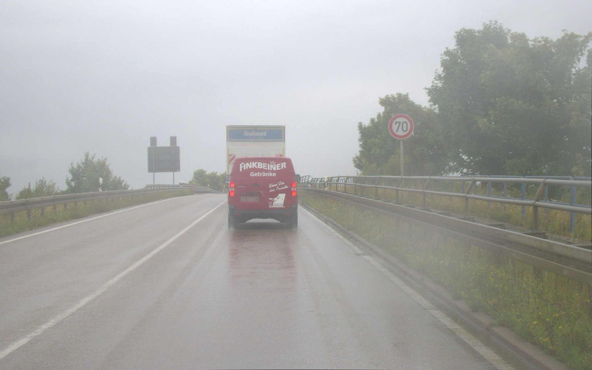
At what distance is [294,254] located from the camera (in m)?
27.0

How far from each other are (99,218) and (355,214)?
8.81m

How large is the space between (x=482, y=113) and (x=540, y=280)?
99.2 feet

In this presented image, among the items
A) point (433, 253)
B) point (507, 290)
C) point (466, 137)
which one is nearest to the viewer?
point (507, 290)

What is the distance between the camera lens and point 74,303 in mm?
12035

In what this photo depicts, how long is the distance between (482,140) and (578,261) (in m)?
32.8

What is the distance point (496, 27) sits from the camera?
43315 millimetres

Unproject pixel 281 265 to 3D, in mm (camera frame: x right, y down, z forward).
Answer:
(-333, 2121, 26936)

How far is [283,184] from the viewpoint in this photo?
27.0 meters

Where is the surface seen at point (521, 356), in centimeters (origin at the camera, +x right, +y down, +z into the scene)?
(187, 143, 866)

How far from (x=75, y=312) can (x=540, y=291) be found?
16.0 feet

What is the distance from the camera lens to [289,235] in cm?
2695

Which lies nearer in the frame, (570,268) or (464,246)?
(570,268)

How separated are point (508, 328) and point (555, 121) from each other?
23.1 meters

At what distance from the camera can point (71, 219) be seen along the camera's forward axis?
3323 cm

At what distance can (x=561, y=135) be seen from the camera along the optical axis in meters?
32.6

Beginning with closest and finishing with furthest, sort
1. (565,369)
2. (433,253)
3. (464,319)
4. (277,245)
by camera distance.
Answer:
(565,369), (464,319), (433,253), (277,245)

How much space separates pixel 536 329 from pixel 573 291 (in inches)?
69.4

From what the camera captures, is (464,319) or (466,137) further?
(466,137)

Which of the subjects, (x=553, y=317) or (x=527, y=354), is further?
(x=553, y=317)

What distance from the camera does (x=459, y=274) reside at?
12764 mm

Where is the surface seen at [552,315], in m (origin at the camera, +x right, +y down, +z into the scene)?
(2.34, 1.21, 9.55)

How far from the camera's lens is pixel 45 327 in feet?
33.8
